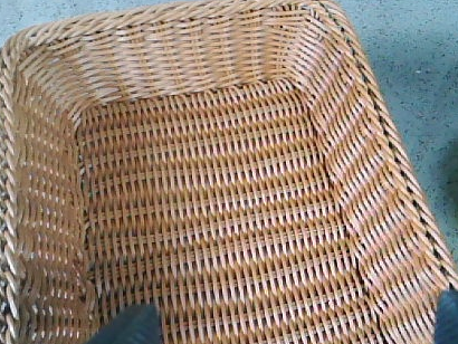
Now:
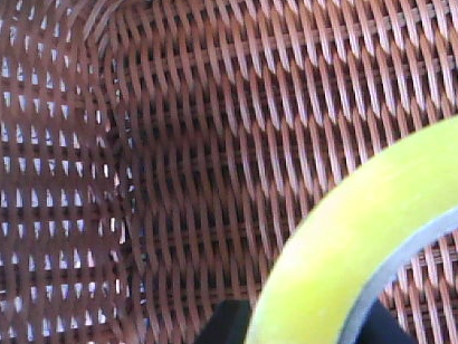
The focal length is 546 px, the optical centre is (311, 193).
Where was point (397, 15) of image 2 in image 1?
[234, 113]
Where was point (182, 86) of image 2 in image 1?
[121, 143]
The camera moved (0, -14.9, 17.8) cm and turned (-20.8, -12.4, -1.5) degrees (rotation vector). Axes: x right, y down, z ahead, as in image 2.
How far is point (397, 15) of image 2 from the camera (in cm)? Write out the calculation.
In image 1: (234, 113)
Lens distortion: small
With the camera's turn undone = (234, 113) rotated by (20.8, 12.4, 1.5) degrees = (357, -111)
Disparity in y = -111 - 15 = -126 px
Pixels from centre = -111 - 193 = -304 px
Depth = (focal length * move down - pixels from centre * move ahead) / disparity = (546 * (-14.9) - (-304) * 17.8) / (-126) = (-8135.4 - (-5411.2)) / (-126) = -2724.2 / (-126) = 21.6 cm
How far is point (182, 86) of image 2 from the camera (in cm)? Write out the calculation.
In image 1: (121, 143)
Lens distortion: small
With the camera's turn undone = (121, 143) rotated by (20.8, 12.4, 1.5) degrees = (238, -70)
Disparity in y = -70 - 86 = -156 px
Pixels from centre = -70 - 193 = -263 px
Depth = (focal length * move down - pixels from centre * move ahead) / disparity = (546 * (-14.9) - (-263) * 17.8) / (-156) = (-8135.4 - (-4681.4)) / (-156) = -3454 / (-156) = 22.1 cm
